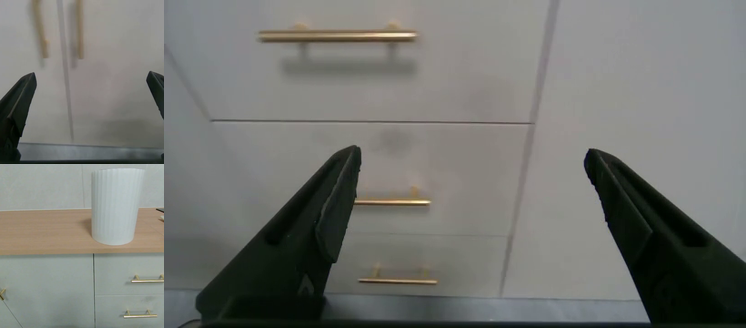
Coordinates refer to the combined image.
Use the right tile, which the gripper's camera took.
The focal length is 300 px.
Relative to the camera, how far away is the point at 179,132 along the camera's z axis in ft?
1.205

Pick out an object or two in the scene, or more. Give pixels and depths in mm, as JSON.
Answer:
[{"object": "drawer fronts", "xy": [464, 163], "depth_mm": 399}]

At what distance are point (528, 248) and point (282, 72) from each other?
18.57 inches

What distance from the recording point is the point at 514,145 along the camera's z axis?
0.375 m

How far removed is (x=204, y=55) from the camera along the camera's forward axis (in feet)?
0.967

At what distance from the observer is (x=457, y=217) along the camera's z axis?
1.581 feet

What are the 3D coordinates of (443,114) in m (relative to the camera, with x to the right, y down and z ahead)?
(-0.012, -0.057, 0.344)

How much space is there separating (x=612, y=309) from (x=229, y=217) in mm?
818

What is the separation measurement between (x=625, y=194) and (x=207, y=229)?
2.197ft

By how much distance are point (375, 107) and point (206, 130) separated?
220 mm

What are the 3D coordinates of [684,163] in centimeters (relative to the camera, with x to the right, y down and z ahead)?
(31.5, 0.0, 39.9)

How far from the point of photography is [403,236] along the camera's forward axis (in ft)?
1.721

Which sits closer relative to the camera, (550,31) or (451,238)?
(550,31)

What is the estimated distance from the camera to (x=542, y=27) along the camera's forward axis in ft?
0.896

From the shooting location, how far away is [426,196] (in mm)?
446

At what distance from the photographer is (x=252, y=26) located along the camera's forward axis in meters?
0.277

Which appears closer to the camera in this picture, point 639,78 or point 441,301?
point 639,78
